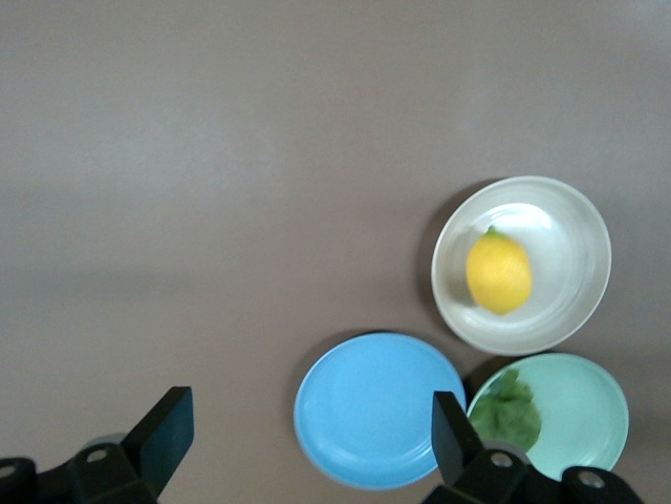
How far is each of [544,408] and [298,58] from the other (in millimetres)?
493

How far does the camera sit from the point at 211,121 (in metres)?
0.432

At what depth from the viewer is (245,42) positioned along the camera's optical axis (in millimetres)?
419

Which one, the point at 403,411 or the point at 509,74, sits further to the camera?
the point at 403,411

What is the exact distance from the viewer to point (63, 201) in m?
0.444

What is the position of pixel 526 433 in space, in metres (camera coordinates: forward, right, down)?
(0.488, 0.228, 0.213)

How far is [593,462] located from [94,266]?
2.104 ft

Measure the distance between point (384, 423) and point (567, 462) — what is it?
0.781 feet

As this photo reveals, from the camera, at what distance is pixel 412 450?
496 mm

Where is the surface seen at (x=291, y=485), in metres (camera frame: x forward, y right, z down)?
(0.512, -0.059, 0.290)

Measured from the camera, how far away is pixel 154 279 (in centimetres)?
46.1

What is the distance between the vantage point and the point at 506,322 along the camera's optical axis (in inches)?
18.26

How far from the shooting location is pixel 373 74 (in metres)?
0.426

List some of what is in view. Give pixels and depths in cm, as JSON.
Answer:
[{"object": "mint plate", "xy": [591, 403], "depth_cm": 48.5}, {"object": "beige plate", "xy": [571, 227], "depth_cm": 44.4}, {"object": "lettuce", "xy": [507, 414], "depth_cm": 47.9}, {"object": "lemon", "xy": [497, 272], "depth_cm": 41.0}]

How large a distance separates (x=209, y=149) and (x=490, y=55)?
0.315 m

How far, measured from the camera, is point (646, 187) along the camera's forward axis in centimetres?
45.1

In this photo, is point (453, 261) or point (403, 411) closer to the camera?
point (453, 261)

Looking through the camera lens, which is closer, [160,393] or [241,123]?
[241,123]
